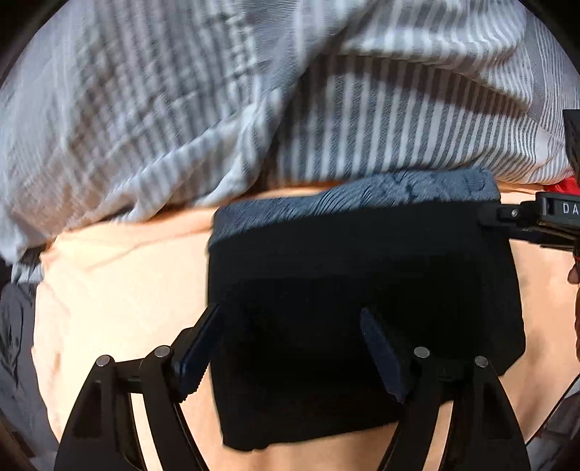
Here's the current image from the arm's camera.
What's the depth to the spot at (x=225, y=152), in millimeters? about 171mm
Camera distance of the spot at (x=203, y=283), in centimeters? about 23.3cm
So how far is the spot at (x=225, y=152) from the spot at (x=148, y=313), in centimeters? about 19.4cm
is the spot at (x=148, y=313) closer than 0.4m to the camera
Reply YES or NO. YES
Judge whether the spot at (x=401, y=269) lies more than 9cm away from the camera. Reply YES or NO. YES
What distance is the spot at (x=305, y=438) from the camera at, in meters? about 0.086m
